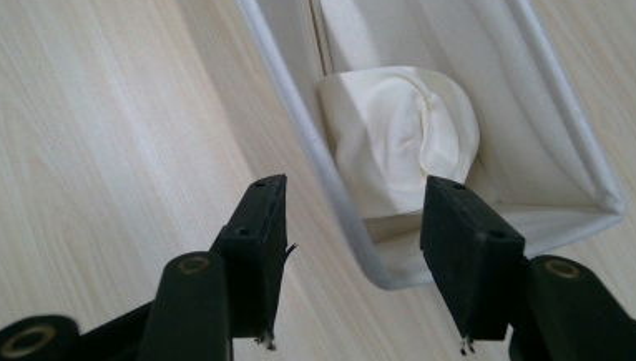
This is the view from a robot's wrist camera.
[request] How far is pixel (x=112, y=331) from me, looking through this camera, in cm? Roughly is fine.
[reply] approximately 6 cm
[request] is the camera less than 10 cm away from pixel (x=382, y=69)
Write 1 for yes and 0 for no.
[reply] 0
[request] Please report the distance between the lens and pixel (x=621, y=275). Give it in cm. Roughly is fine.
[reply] approximately 23 cm
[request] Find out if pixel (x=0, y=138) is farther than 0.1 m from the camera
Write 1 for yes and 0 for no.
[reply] 1
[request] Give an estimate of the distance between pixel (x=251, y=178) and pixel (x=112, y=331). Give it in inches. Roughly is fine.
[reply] approximately 7 in
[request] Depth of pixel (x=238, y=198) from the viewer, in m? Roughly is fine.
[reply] approximately 0.24 m
